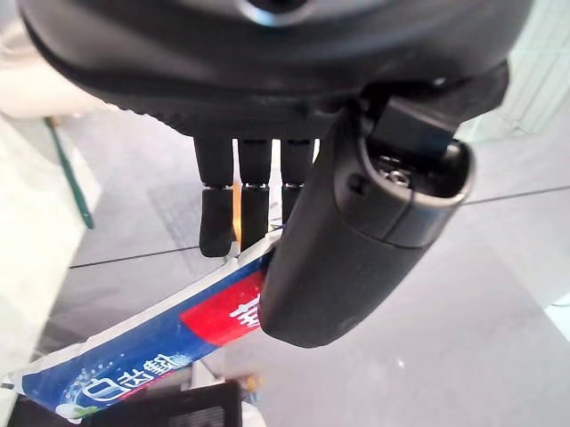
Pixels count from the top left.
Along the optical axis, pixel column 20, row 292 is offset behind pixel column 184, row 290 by 183 mm.
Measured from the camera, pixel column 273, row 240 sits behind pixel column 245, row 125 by 40 mm.
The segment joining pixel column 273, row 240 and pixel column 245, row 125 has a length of 59 mm.
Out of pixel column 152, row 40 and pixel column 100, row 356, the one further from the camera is pixel column 100, row 356.
